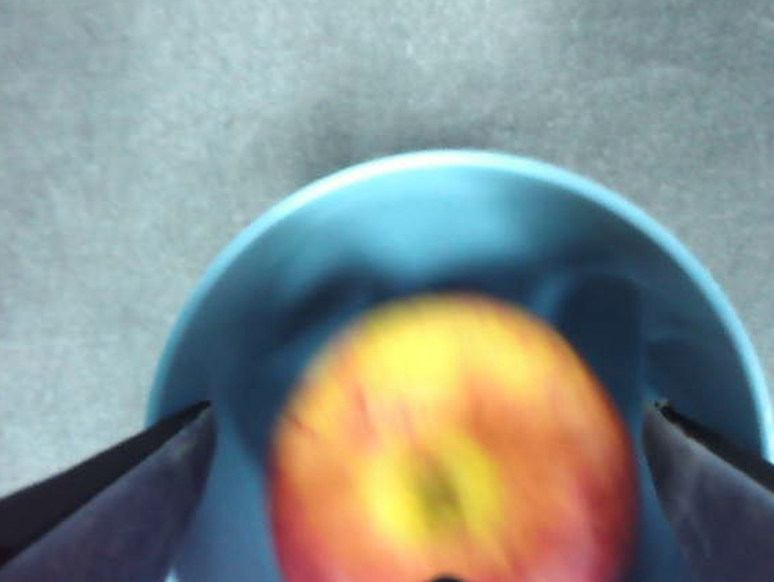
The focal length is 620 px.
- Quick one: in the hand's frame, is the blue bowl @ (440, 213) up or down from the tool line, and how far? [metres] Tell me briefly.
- Shift 0.04 m up.
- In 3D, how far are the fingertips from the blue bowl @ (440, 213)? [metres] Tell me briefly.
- 0.05 m, roughly.
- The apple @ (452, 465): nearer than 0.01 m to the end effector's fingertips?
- No.
